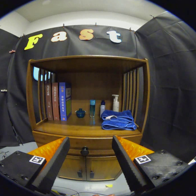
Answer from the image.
how far apart the white pump bottle seen at (x=115, y=103) and the surface at (x=81, y=118)
Roughly is fine. -> 0.26 metres
how far apart the small dark lidded cup seen at (x=80, y=113) and the surface at (x=17, y=69)
Roughly is fine. -> 1.19 metres
how far apart the surface at (x=131, y=76) and the surface at (x=122, y=101)
Roughly is fine. -> 0.24 metres
how far apart the surface at (x=83, y=51) and the surface at (x=161, y=72)
Roughly is fine. -> 0.94 metres
Give me the range from the camera to the small dark lidded cup seen at (x=80, y=113). Roughly is fine. -> 0.59 metres
In this image, is the white pump bottle seen at (x=115, y=103) over 1 metre away from the camera? True or false? -> false
Please report the distance between the lens and the surface at (x=83, y=51). Roughly is fine. -> 0.99 metres
